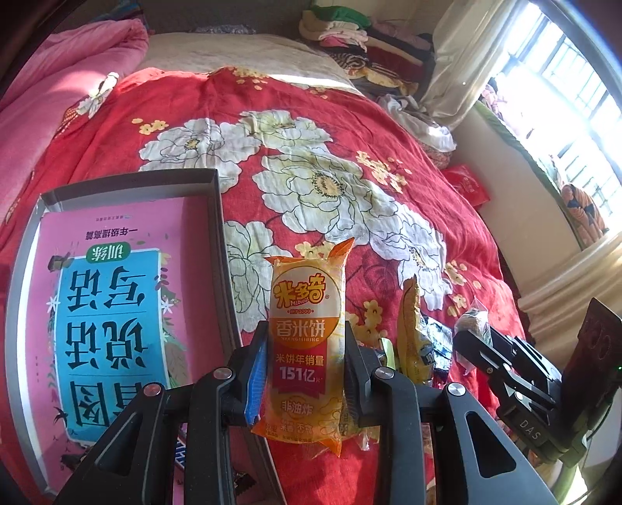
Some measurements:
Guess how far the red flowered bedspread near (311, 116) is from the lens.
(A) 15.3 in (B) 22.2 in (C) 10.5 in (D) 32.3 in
A
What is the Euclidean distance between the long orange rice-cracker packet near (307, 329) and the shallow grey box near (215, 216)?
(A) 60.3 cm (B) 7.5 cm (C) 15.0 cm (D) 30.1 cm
C
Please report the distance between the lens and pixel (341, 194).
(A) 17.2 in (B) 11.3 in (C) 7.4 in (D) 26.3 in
B
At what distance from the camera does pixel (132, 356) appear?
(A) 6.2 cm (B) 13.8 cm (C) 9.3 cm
B
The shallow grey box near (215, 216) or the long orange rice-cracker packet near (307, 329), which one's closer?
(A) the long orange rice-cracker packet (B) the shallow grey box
A
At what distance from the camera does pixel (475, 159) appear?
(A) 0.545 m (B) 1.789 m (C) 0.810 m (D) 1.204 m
D
